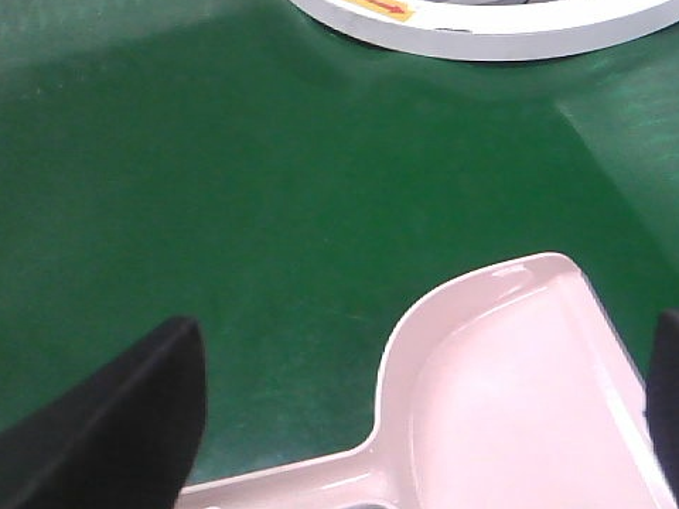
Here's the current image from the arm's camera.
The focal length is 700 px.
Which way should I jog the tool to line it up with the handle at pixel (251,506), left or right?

Left.

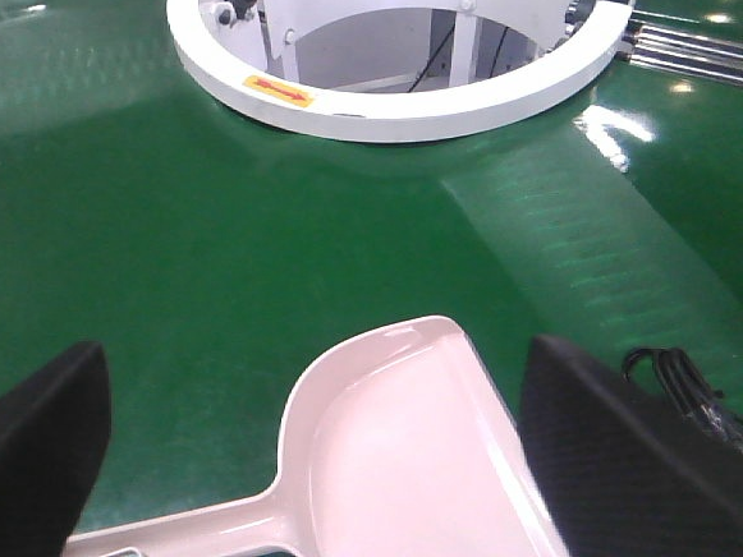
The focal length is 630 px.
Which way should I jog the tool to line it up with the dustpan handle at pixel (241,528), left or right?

Left.

